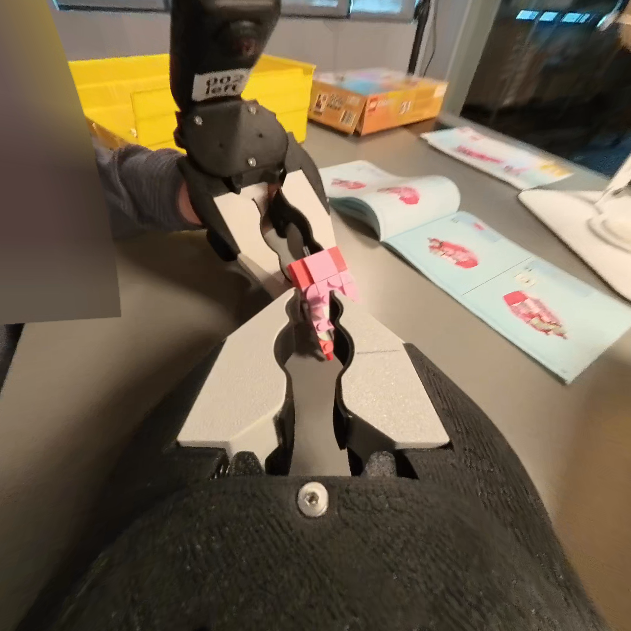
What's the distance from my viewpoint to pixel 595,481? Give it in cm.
15 cm
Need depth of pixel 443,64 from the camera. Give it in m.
2.72 m
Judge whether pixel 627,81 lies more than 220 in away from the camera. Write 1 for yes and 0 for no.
0
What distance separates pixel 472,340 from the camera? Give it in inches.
8 in
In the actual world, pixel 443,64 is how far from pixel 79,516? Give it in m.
3.98 m
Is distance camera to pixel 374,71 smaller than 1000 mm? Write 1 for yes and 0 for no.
1
